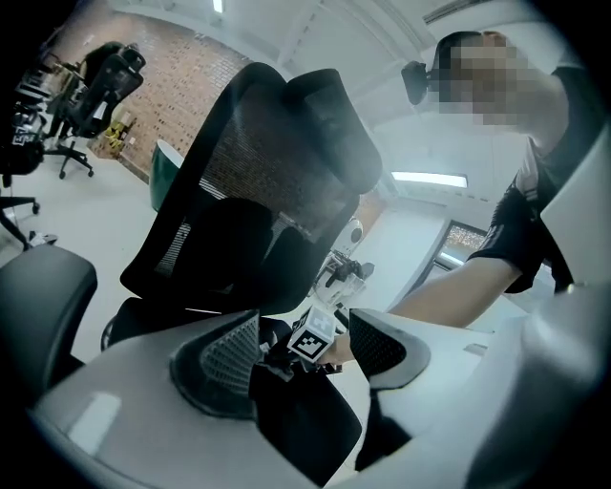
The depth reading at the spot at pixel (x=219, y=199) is 9.3 in.
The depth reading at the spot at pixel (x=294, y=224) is 14.6 in.
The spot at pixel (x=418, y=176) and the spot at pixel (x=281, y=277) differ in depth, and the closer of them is the spot at pixel (x=281, y=277).
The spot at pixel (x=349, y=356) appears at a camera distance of 9.6 in.
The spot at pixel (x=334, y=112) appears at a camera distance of 10.7 in.
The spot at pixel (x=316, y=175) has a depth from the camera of 14.1 in.
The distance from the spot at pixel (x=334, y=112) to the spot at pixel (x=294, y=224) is 11.8 in.
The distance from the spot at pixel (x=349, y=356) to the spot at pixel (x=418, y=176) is 94.8 in.
